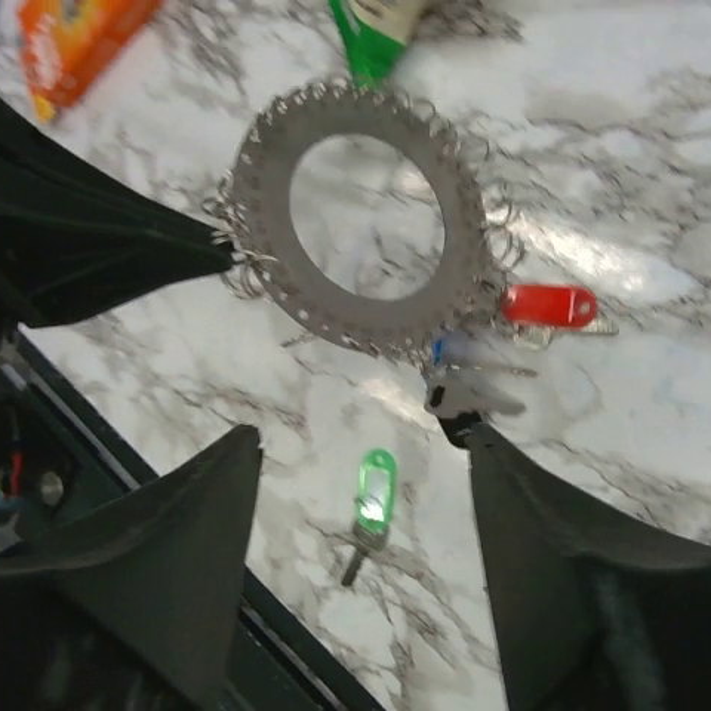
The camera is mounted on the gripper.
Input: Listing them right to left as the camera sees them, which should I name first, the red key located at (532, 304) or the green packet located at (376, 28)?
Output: the red key
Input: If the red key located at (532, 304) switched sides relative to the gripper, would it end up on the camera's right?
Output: no
